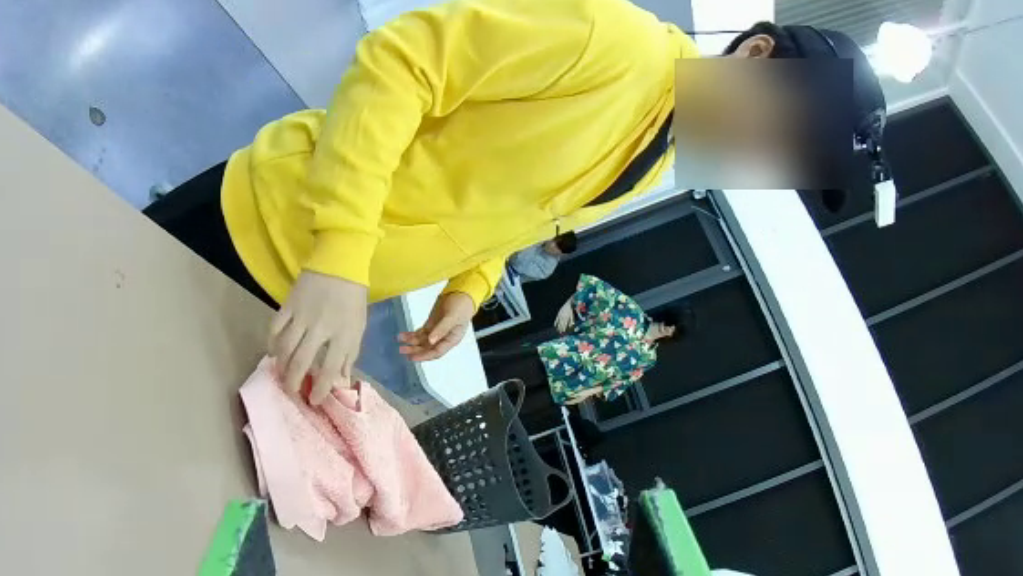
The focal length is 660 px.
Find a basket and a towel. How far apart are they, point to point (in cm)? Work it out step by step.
Basket: pixel (476, 443), depth ≈ 101.7 cm
Towel: pixel (334, 462), depth ≈ 78.2 cm
Gap across the image ≈ 18.0 cm
Depth gap = 101.7 − 78.2 = 23.5 cm
Total distance = √(gap across the image² + depth gap²) = √(18.0² + 23.5²) = 29.6 cm
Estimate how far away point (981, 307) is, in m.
3.735
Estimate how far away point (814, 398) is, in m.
4.142
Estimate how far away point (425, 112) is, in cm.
76.0
